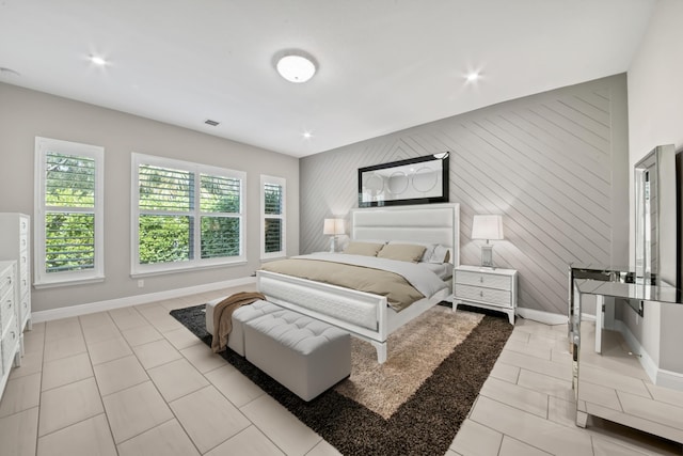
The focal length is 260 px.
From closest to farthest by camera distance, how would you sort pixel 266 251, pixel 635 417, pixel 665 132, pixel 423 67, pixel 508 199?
pixel 635 417 → pixel 665 132 → pixel 423 67 → pixel 508 199 → pixel 266 251

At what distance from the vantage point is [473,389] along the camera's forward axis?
6.15 ft

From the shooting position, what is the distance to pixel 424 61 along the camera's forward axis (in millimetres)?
2572

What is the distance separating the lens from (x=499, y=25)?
2.10 metres

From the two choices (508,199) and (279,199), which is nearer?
(508,199)

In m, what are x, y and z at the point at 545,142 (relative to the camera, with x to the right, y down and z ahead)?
(2.47, -1.03, 3.16)

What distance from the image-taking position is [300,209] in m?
6.24

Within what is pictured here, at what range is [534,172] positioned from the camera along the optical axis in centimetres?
324

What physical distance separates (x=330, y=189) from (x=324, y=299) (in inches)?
130

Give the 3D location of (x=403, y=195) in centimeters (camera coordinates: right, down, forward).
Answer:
(106, -54, 445)

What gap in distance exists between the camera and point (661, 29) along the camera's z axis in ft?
6.27

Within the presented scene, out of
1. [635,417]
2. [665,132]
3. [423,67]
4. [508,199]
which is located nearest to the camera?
[635,417]

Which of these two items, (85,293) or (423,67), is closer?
(423,67)

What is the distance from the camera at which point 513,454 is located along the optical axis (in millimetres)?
1347

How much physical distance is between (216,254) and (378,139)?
11.9 feet

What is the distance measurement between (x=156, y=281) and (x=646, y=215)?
5740 mm

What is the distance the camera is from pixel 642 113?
7.68 feet

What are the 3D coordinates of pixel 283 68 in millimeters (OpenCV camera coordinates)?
(-568, -1553, 2557)

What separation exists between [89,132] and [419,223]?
15.7 ft

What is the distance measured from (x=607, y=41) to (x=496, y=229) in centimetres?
193

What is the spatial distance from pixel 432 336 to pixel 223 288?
3.68 m

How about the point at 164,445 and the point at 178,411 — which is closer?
the point at 164,445

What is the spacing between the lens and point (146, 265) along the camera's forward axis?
396cm
